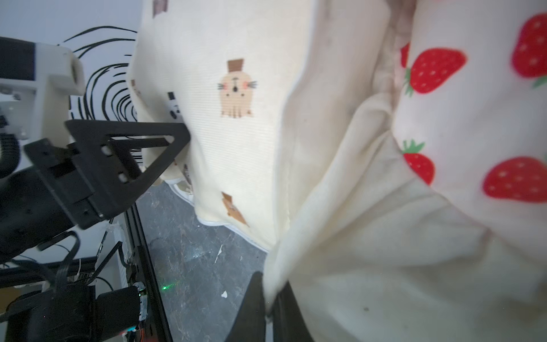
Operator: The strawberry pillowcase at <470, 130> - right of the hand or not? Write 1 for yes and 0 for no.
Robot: 1
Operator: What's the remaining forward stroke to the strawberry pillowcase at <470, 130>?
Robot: 1.0 cm
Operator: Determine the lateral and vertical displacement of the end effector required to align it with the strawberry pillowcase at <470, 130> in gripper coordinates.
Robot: right by 7.7 cm, up by 6.8 cm
